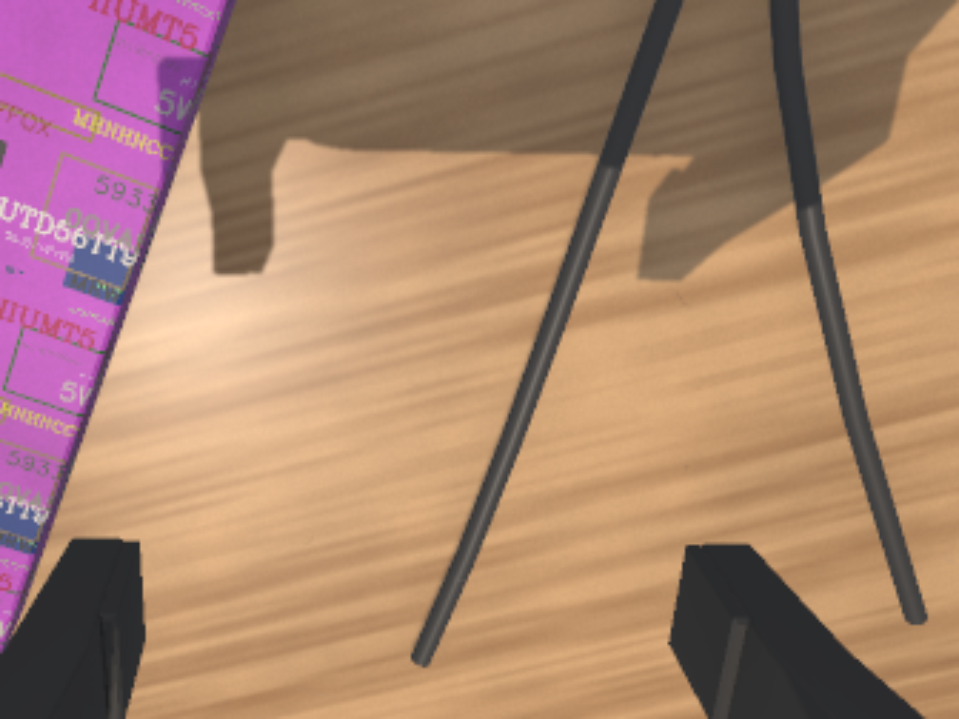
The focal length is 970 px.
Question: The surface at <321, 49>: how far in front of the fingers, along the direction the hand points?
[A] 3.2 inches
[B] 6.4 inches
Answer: A

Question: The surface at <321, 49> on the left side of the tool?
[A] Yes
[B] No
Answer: A

